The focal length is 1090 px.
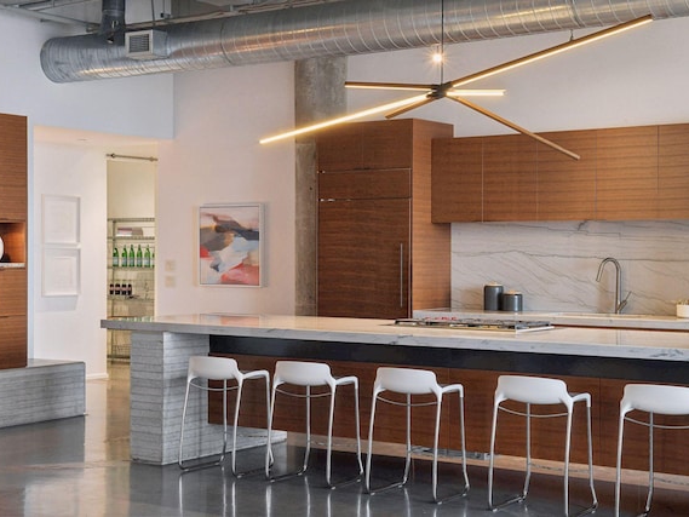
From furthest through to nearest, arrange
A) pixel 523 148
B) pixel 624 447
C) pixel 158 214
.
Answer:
pixel 158 214
pixel 523 148
pixel 624 447

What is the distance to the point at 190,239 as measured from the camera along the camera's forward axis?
11.1 m

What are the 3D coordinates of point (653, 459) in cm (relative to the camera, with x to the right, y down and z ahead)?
(169, 110, 597)

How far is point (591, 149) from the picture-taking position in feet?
27.6

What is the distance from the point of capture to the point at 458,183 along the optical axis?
356 inches

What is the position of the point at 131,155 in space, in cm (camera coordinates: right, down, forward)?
(-241, -117, 1231)

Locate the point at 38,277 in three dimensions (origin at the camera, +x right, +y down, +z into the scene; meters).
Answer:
(-3.12, 0.20, 11.05)

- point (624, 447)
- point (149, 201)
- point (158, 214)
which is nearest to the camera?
point (624, 447)

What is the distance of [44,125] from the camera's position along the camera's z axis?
9.91m

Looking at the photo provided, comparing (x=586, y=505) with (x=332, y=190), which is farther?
(x=332, y=190)

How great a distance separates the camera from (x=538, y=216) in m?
8.66

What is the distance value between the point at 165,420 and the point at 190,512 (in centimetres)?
147

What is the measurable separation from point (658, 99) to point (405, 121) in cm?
200

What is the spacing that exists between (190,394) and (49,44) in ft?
13.0

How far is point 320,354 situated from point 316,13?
2571mm

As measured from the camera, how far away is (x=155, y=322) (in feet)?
24.1

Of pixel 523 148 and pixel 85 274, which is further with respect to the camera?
pixel 85 274

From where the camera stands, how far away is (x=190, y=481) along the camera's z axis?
267 inches

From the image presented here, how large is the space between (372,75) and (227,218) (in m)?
2.13

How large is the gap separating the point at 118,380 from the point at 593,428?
6797 mm

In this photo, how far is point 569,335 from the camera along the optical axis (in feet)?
20.2

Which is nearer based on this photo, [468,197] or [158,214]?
[468,197]

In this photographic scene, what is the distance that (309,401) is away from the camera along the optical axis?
7100 millimetres
